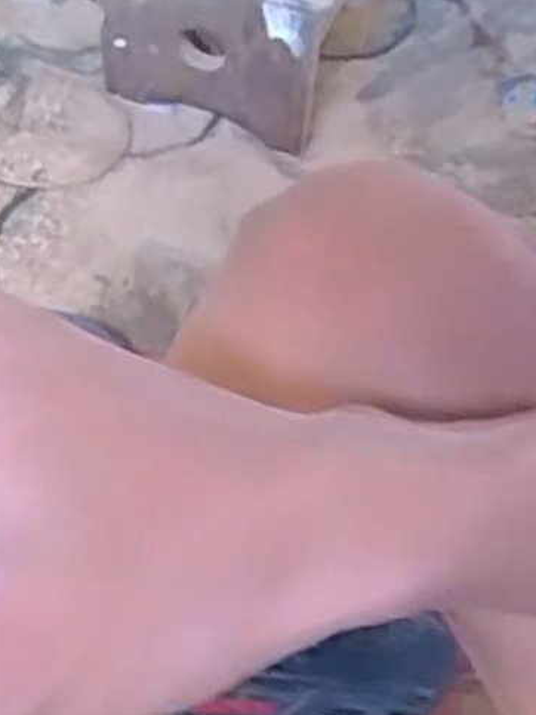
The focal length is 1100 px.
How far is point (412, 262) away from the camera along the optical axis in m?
0.32

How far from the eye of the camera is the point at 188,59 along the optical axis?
1.05m

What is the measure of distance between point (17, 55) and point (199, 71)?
0.21 m

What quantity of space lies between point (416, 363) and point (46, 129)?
829mm

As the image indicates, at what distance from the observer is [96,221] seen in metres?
1.01

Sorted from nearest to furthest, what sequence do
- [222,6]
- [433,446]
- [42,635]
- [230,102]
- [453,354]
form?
[42,635], [433,446], [453,354], [222,6], [230,102]

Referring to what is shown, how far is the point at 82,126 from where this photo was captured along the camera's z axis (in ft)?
3.57

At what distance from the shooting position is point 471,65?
1211 mm

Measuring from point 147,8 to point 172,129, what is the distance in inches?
5.28

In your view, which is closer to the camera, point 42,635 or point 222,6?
point 42,635

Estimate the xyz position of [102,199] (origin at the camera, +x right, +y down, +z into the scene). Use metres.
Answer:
(-0.155, -0.149, 1.025)

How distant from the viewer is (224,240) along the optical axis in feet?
3.37

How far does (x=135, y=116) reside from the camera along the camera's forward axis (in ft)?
3.68

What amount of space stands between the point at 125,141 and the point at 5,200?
139 mm

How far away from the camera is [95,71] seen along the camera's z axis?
1.12 metres

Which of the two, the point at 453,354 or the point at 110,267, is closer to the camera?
the point at 453,354

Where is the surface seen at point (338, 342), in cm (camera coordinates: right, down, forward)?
(2.1, -0.5, 33.2)

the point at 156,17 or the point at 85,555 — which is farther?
the point at 156,17

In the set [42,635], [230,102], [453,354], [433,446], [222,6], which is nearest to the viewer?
[42,635]

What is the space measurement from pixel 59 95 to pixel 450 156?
402 mm

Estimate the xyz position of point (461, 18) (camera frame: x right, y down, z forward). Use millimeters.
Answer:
(220, -387, 1242)

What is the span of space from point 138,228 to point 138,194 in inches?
1.60

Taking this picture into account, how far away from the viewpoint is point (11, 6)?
1229 mm
